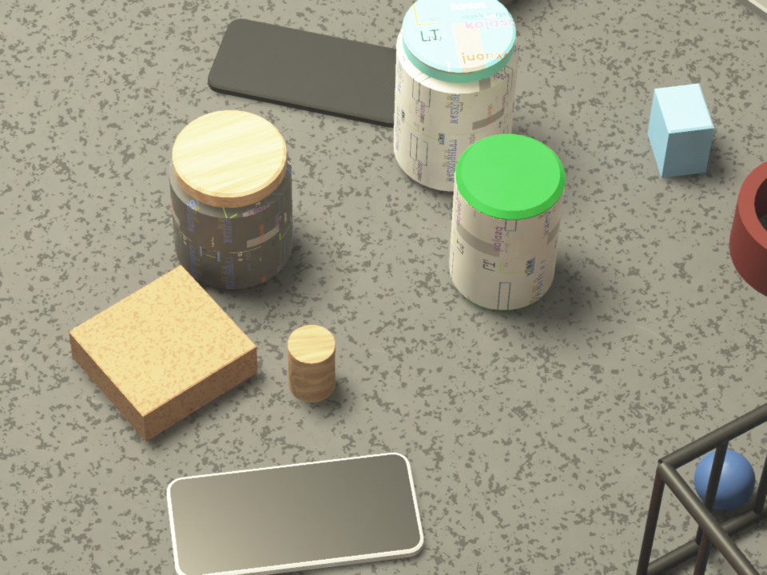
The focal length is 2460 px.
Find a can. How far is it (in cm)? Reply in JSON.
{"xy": [506, 221], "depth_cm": 162.9}
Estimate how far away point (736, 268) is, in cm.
173.9
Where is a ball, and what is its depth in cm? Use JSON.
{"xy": [729, 482], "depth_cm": 158.9}
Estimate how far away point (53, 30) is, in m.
1.865
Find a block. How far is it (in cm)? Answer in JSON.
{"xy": [680, 130], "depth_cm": 174.8}
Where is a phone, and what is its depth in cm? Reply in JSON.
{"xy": [306, 72], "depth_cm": 183.3}
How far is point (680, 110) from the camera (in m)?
1.758
